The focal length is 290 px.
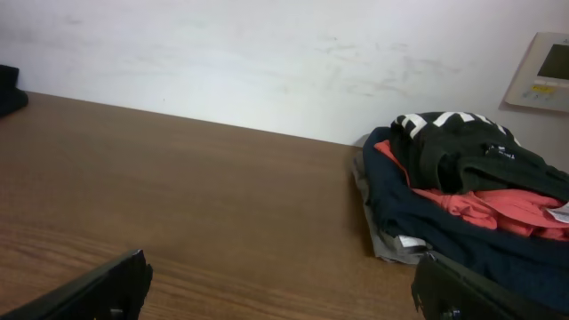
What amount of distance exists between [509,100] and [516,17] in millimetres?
141

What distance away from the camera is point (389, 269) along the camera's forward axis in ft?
1.074

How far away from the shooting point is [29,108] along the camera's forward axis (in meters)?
0.602

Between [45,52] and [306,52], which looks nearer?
[306,52]

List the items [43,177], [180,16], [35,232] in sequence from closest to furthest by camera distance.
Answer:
1. [35,232]
2. [43,177]
3. [180,16]

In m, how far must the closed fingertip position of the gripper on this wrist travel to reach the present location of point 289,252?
0.251

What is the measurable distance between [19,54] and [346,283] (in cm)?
82.8

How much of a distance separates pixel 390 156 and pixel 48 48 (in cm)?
74.5

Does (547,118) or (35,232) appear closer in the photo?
(35,232)

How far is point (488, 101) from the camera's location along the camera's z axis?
0.536 m

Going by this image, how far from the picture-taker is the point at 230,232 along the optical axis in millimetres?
352

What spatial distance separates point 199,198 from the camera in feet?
1.320

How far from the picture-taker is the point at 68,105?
63.5 centimetres

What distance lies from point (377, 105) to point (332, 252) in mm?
343

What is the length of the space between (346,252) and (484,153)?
0.200 meters

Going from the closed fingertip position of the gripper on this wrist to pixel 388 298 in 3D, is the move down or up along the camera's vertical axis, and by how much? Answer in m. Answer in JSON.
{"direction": "down", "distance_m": 0.107}

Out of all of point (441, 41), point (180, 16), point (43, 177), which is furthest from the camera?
point (180, 16)

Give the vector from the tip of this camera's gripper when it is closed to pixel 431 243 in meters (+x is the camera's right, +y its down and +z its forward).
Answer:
(0.156, 0.053, 0.205)

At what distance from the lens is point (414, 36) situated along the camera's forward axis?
0.508 meters

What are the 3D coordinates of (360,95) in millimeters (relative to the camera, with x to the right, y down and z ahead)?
(155, -126, 569)

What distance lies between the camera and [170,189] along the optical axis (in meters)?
0.413

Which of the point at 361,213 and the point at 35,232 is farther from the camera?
the point at 361,213

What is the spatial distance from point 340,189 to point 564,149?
1.525ft

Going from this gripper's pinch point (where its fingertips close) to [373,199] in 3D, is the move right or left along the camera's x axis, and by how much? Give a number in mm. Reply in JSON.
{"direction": "right", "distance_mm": 116}

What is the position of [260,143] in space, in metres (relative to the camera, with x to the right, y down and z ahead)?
(-0.042, -0.031, 0.580)

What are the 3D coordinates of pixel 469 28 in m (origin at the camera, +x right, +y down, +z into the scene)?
(0.322, -0.223, 0.489)

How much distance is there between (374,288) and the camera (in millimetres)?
303
